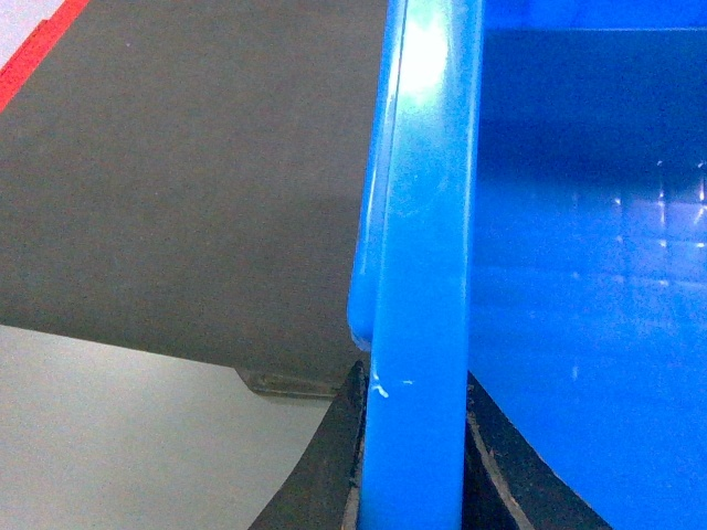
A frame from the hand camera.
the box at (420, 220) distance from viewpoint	2.9 inches
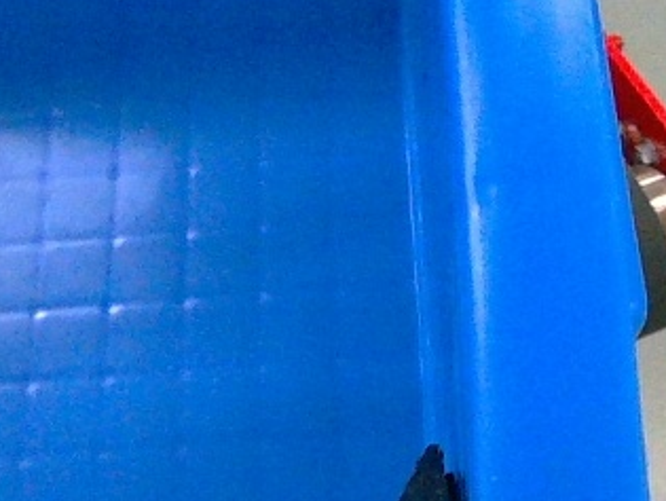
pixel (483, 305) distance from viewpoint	3.0 inches
